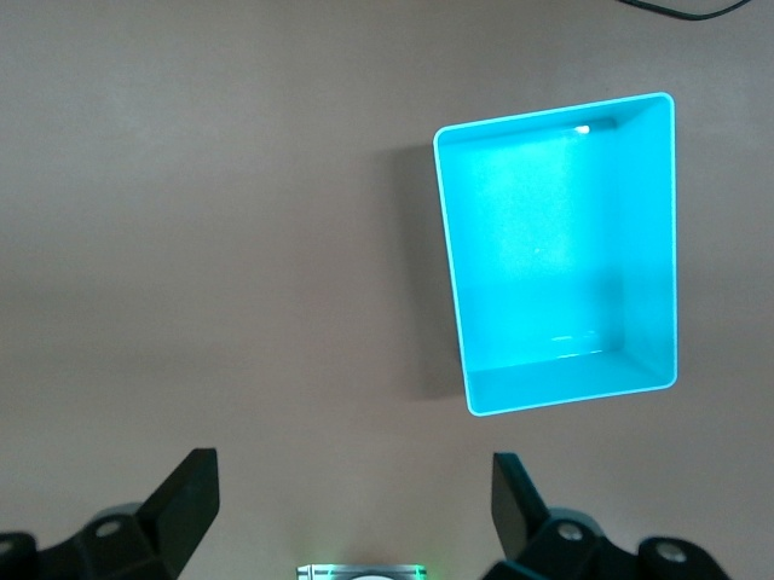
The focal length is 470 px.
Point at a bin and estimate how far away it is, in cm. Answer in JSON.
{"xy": [544, 266], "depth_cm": 59.6}
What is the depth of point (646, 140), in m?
0.50
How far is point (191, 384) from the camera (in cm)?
63.5
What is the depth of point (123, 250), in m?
0.59
